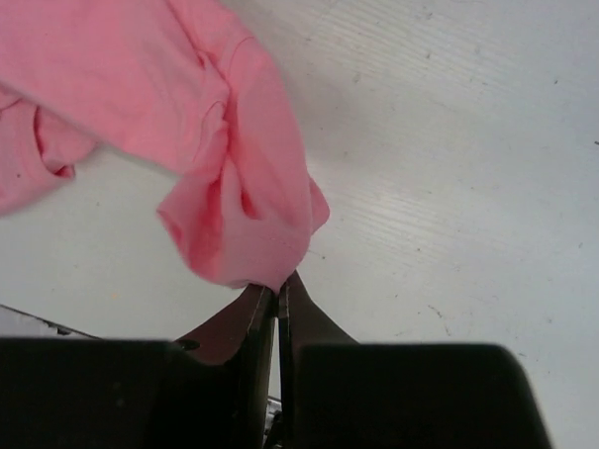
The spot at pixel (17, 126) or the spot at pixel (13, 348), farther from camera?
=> the spot at pixel (17, 126)
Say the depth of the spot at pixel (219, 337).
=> around 80 mm
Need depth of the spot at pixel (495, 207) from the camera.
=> around 278 mm
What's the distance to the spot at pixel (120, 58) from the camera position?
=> around 239 mm
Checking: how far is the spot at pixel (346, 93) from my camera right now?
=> around 260 mm
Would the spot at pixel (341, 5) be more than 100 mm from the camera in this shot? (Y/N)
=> Y
